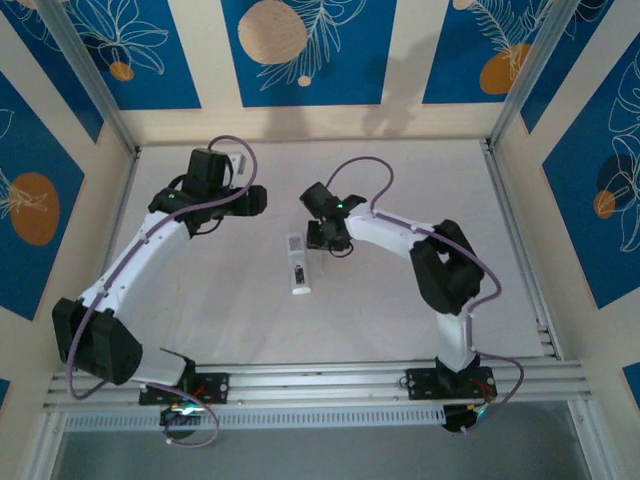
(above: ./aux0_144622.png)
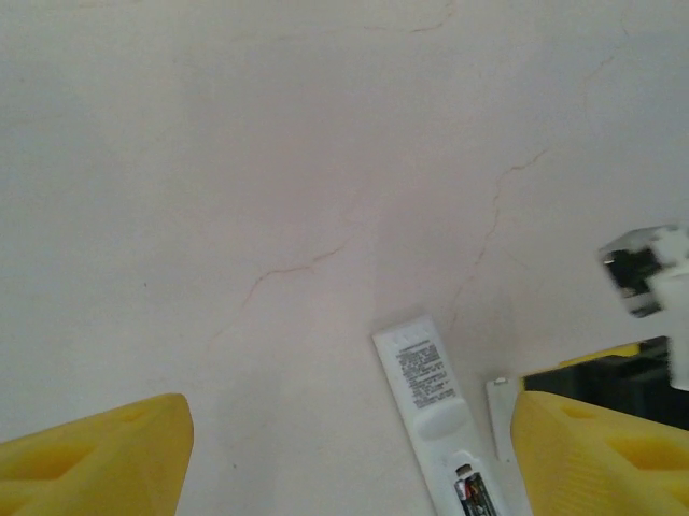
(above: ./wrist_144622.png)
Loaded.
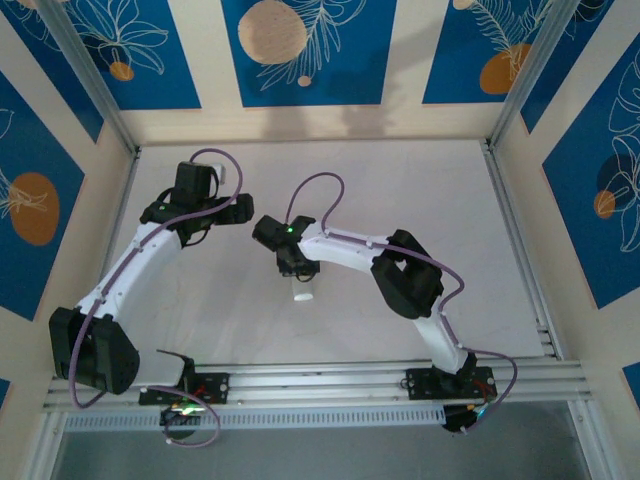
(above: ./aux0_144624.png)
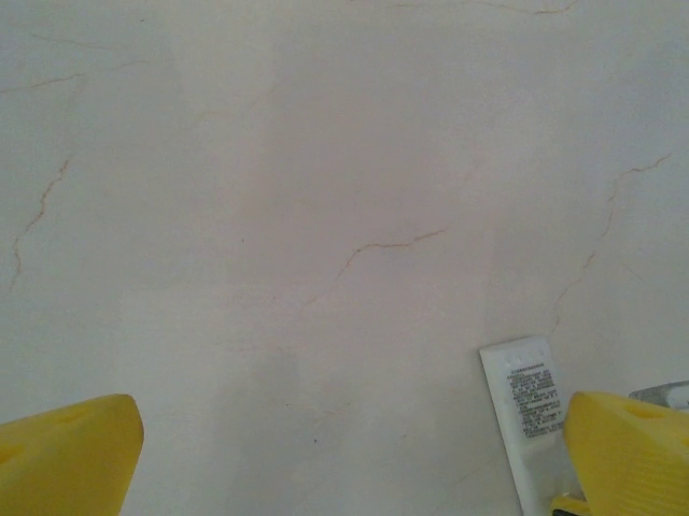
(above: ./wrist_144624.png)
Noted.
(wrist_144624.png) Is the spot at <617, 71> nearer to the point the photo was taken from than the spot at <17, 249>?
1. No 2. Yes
1. No
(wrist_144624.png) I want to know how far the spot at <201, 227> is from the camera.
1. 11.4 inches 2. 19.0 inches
1. 11.4 inches
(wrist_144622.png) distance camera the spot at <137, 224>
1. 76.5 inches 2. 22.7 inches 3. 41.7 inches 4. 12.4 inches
4. 12.4 inches
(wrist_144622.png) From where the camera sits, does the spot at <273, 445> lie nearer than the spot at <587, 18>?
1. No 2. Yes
2. Yes
